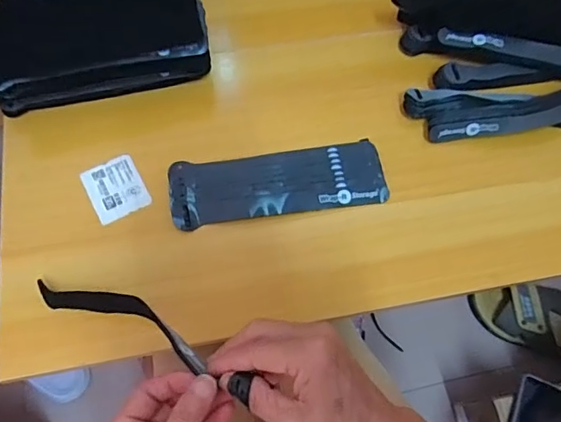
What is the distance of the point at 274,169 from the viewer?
46.8 centimetres

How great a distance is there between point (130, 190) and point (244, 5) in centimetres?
26.3

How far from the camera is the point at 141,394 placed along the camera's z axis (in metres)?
0.330

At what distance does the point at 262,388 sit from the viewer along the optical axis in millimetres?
297

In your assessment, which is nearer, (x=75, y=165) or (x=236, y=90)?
(x=75, y=165)

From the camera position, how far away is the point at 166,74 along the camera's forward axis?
484 millimetres

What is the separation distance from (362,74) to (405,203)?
15.2 centimetres

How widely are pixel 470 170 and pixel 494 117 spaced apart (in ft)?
0.182

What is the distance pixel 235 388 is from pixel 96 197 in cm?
23.8

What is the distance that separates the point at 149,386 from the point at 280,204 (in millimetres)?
197

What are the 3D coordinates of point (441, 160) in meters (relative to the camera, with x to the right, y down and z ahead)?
(0.164, -0.051, 0.496)

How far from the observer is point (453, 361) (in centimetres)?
89.6

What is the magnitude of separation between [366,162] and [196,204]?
6.50 inches

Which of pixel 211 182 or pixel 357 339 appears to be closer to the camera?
pixel 211 182

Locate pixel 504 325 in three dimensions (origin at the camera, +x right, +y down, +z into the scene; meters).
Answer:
(0.412, 0.210, 0.896)

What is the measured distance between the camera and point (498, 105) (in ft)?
1.584

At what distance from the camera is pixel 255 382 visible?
299 millimetres

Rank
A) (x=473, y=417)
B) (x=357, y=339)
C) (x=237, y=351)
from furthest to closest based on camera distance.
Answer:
(x=473, y=417) → (x=357, y=339) → (x=237, y=351)

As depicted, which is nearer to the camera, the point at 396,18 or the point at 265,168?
the point at 265,168

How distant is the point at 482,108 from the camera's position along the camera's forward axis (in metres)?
0.484

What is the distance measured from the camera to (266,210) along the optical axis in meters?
0.452

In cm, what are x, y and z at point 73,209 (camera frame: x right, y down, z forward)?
(-18.9, -0.2, 44.5)

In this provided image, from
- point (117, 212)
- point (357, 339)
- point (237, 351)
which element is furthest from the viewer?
point (357, 339)
